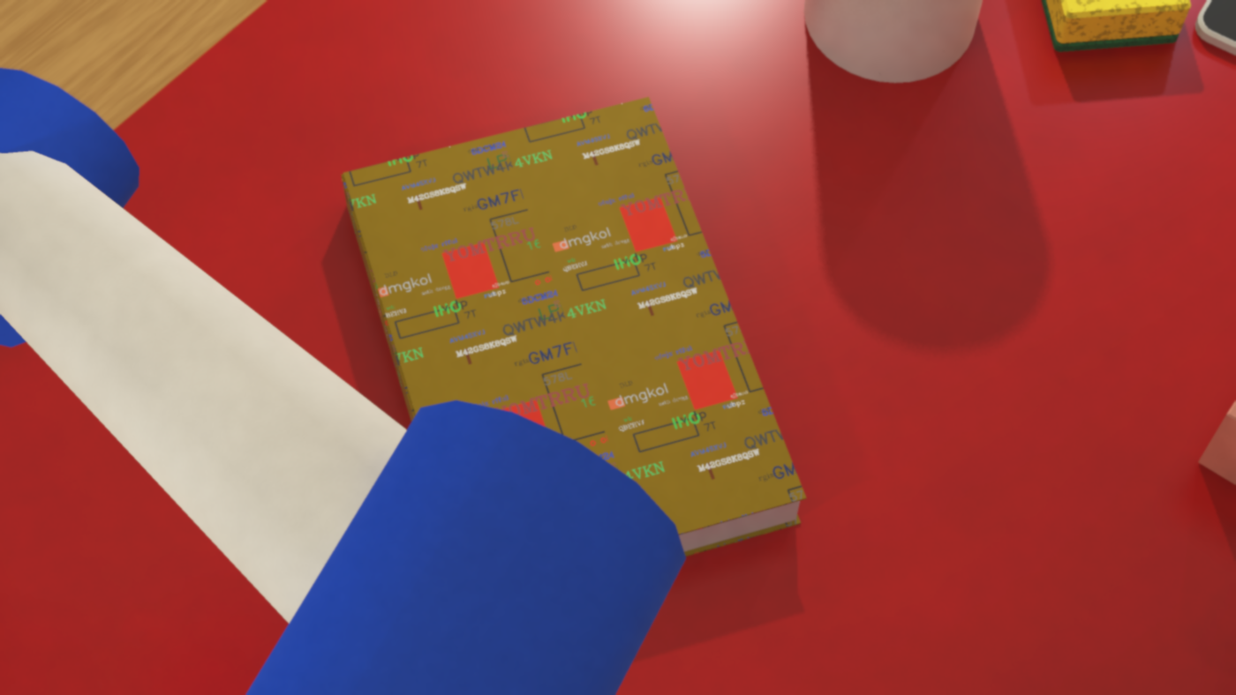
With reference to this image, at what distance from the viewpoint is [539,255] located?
0.912m

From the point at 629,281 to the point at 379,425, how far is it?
472mm

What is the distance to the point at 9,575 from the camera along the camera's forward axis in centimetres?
86.3

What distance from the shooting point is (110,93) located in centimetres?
200.4

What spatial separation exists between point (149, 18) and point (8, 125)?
4.750ft

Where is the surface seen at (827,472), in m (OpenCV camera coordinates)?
(0.090, 0.054, 0.892)

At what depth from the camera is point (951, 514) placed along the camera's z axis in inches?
34.76

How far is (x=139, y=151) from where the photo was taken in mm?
967

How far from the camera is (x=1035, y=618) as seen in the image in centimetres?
86.1

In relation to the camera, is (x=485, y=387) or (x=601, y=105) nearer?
(x=485, y=387)

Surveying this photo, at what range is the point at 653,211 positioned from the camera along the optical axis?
36.37 inches

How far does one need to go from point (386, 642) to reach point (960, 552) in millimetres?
542

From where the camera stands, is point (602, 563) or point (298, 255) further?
point (298, 255)

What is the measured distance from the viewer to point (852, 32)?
0.970 meters

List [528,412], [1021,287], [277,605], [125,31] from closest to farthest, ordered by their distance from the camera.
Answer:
[277,605] < [528,412] < [1021,287] < [125,31]

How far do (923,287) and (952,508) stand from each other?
4.30 inches

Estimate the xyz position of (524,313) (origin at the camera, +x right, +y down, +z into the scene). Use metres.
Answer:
(-0.040, -0.015, 0.898)

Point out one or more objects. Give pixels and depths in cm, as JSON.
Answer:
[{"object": "book", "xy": [578, 310], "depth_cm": 89.9}]
